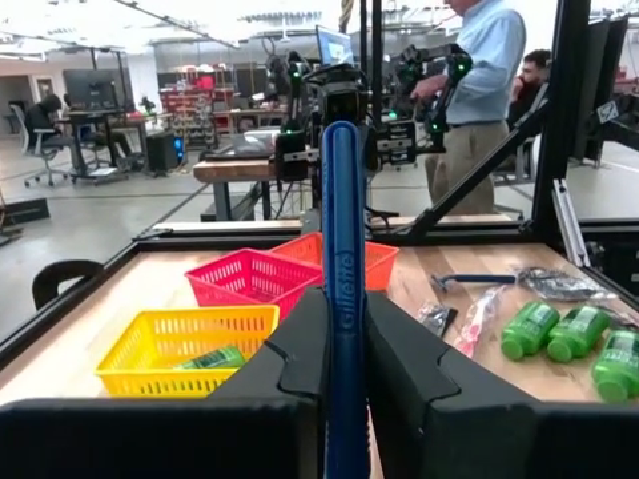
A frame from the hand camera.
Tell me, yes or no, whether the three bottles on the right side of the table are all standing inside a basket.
No, they're on the table.
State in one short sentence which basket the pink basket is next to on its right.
The pink basket is next to the orange basket.
Depth-wise, which is further back, point (525, 290) or point (394, 321)?
Point (525, 290) is further away.
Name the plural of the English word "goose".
Geese.
Tell me the distance between the camera and the upright blue-handled razor at pixel (340, 266). Report lengths in meters. Round it.
About 0.10 m.
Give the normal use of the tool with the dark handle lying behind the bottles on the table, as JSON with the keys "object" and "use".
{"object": "hammer", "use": "driving in nails"}
